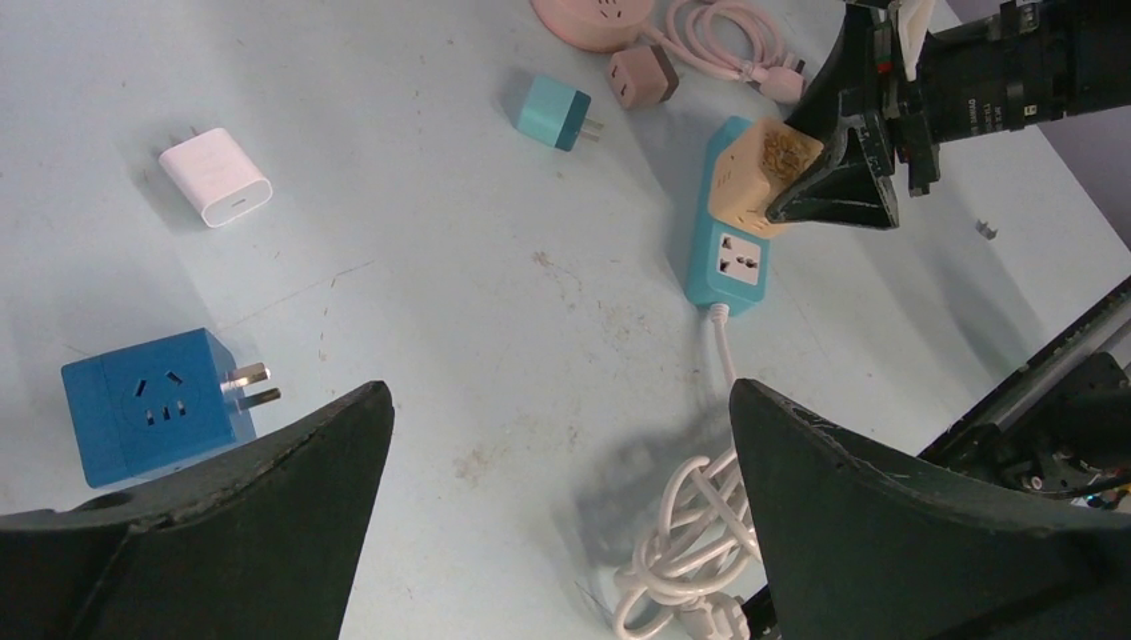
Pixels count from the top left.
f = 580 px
- For a two-finger grasp, how wide is the white charger?
- Approximately 42 mm.
- In this image, is the small teal adapter seen at (555, 123) narrower than 26 mm? Answer yes or no.
- No.
- What's the z-distance of the white charger from the camera?
- Approximately 332 mm.
- What distance is the small teal adapter seen at (555, 123) from the camera at?
- Approximately 412 mm.
